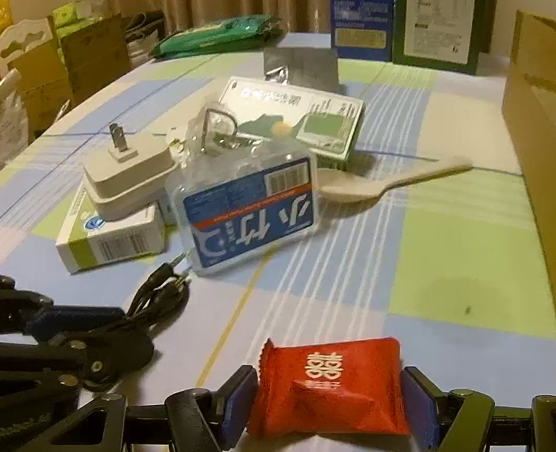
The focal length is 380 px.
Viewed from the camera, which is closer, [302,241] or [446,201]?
[302,241]

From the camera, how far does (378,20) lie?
48.8 centimetres

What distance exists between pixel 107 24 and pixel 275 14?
638 mm

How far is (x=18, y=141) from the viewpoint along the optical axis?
3.212 feet

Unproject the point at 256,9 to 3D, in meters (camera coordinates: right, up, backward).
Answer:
(-0.110, 0.887, -1.419)

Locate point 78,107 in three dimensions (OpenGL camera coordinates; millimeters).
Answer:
(-308, 188, -523)

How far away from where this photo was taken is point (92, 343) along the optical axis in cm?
14.8

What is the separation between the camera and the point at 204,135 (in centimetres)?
25.8

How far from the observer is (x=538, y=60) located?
235 millimetres

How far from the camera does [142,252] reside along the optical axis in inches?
9.37

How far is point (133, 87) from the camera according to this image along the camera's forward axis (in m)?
0.541

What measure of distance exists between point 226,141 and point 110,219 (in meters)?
0.093

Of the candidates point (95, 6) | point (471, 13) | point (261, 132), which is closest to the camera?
point (261, 132)

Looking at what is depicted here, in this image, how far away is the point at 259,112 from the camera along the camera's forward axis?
0.290 m

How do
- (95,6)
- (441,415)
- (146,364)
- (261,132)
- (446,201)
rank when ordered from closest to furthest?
(441,415)
(146,364)
(446,201)
(261,132)
(95,6)

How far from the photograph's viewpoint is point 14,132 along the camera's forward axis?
96.5 cm

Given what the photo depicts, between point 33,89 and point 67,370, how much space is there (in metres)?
1.264

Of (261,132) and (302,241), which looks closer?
(302,241)

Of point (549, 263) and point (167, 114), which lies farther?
point (167, 114)

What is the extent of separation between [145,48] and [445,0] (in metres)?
1.303

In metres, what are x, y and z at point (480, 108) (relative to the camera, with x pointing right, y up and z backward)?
(0.223, 0.141, -0.386)

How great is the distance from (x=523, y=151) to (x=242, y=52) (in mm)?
487

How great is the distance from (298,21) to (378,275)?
56.60 inches
